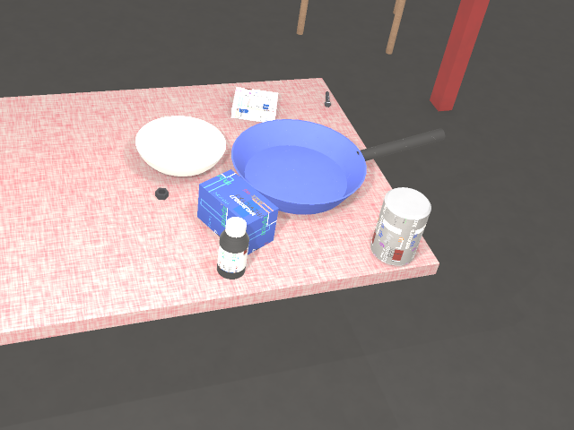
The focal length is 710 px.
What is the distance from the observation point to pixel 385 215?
1104 millimetres

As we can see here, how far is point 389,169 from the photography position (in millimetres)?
2373

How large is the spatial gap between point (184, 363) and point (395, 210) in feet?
2.70

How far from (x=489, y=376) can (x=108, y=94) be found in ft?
3.75

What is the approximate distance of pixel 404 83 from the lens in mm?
2797

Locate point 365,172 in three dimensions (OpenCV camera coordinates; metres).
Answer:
(0.138, -0.075, 1.251)

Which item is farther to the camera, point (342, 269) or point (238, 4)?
point (238, 4)

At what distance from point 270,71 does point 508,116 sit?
92.3 cm

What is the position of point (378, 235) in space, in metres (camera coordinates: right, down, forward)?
(0.146, 0.032, 1.134)

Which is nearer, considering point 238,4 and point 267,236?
point 267,236

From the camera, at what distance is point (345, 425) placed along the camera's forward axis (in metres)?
1.64

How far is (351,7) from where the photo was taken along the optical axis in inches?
127.14

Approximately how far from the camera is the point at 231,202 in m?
1.11

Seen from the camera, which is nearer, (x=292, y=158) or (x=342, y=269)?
(x=342, y=269)

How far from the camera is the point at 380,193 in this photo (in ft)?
4.22

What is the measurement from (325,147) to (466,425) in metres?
0.79

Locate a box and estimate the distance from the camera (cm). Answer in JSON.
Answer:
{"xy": [238, 203], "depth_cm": 110.5}

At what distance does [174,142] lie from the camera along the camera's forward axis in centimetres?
130.4
